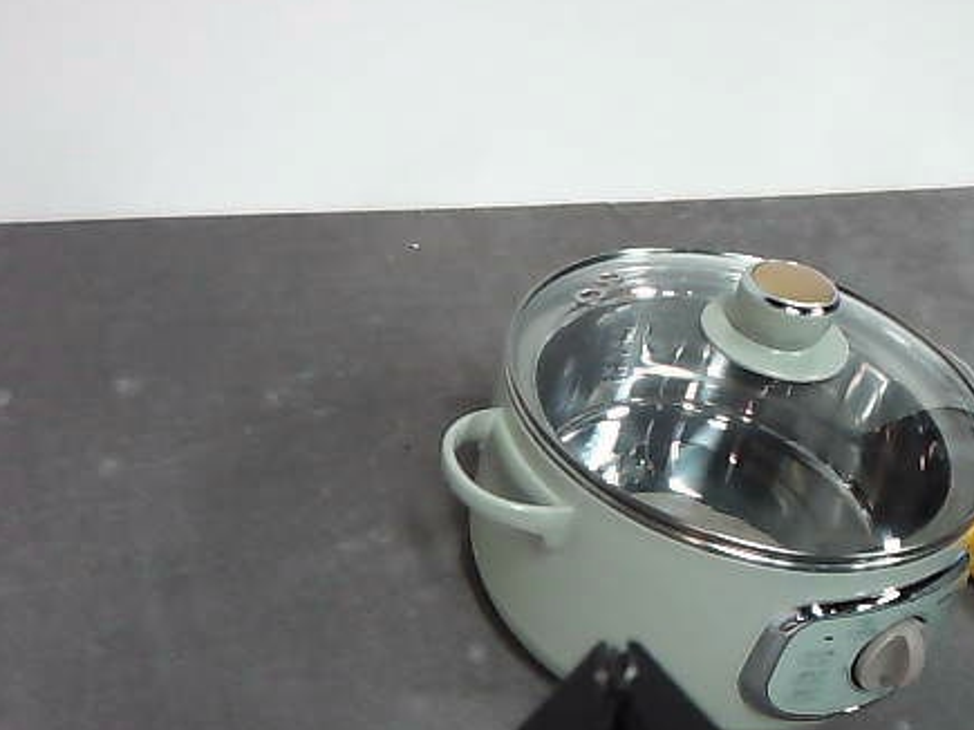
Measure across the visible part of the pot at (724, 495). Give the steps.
Real size ≈ 22.2 cm
Edge pixels: (495, 403), (968, 574)
Size in the image = √((968 − 495)² + (574 − 403)²) = 503 px
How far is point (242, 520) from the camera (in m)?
0.540
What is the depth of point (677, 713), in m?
0.107
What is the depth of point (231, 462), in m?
0.571
